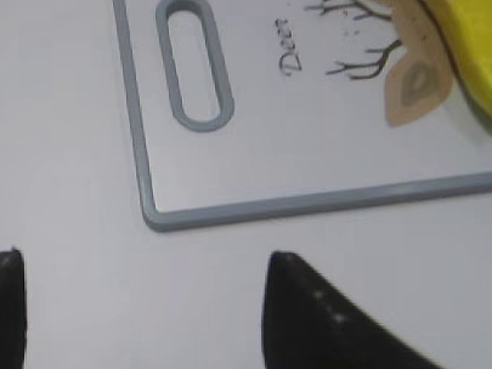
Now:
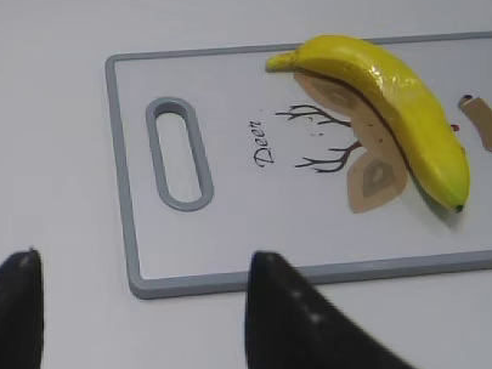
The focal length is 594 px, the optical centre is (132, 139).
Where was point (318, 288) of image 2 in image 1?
[348, 213]
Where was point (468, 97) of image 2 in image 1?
out of view
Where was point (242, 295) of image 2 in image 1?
[265, 224]
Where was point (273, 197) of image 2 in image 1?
[301, 111]
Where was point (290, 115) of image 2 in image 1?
[322, 10]
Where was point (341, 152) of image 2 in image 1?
[379, 53]
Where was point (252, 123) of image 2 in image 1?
[277, 21]
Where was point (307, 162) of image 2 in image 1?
[340, 67]
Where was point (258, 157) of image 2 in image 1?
[284, 63]
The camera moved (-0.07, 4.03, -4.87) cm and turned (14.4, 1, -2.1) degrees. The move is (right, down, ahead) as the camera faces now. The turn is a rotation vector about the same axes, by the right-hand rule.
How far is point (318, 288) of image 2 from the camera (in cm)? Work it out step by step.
In image 1: (348, 213)
Lens distortion: small
Corrected for the turn = (348, 213) rotated by (-14.4, -1, 2.1) degrees = (345, 380)
Shift in y = 380 − 288 = 92 px
Pixels from centre = 380 − 139 = 241 px
Depth = (focal length × move down − pixels from centre × move ahead) / shift = (594 × 4.03 − 241 × (-4.87)) / 92 = (2393.82 − (-1173.67)) / 92 = 3567.49 / 92 = 38.8 cm
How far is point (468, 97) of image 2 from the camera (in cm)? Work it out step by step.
In image 1: out of view, so can't triangulate
Estimated depth ≈ 48.7 cm
